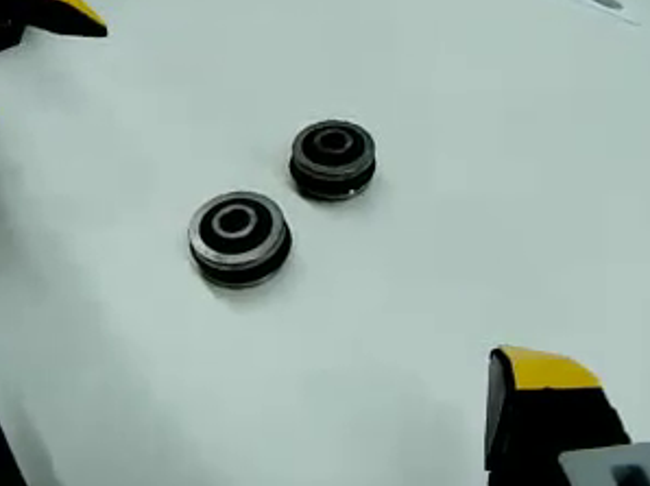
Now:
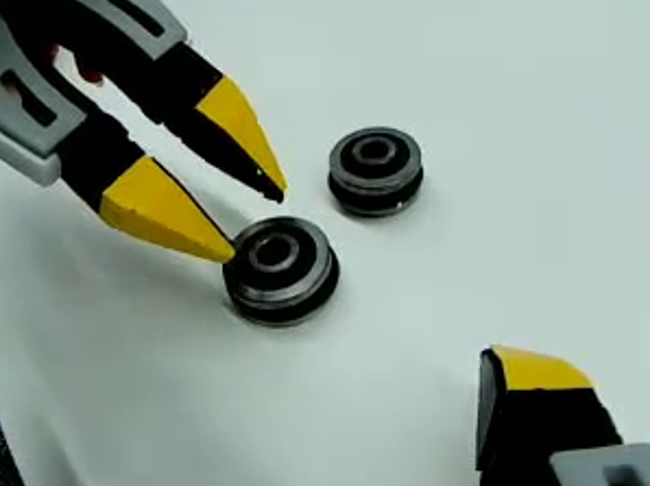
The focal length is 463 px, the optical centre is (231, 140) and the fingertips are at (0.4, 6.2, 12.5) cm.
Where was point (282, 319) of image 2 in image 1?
[236, 280]
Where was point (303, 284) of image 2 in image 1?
[257, 251]
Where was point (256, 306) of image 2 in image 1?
[214, 266]
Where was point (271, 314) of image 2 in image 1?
[227, 275]
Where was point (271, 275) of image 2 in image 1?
[229, 241]
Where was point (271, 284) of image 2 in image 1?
[229, 248]
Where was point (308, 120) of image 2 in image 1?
[275, 107]
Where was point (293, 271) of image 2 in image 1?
[249, 239]
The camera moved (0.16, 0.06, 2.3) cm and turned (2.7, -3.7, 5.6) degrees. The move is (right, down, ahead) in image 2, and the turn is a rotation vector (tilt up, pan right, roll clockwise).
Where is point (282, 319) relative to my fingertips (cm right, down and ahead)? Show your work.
In image 1: (236, 280)
Lens distortion: too large to triangulate
Estimated depth ~ 15.6 cm
Right of the camera ~ 1.8 cm
Down from the camera ~ 6.4 cm
From the fingertips = (right, down, depth) - fingertips = (1.8, 6.4, 15.6) - (0.4, 6.2, 12.5) = (1.4, 0.2, 3.1) cm
Is that point where the fingertips would close? no
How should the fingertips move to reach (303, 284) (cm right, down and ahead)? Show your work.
In image 1: (257, 251)
Lens distortion: too large to triangulate
Estimated depth ~ 15.3 cm
Right of the camera ~ 2.5 cm
Down from the camera ~ 5.0 cm
From the fingertips = (right, down, depth) - fingertips = (2.5, 5.0, 15.3) - (0.4, 6.2, 12.5) = (2.1, -1.2, 2.8) cm
Is that point where the fingertips would close? no
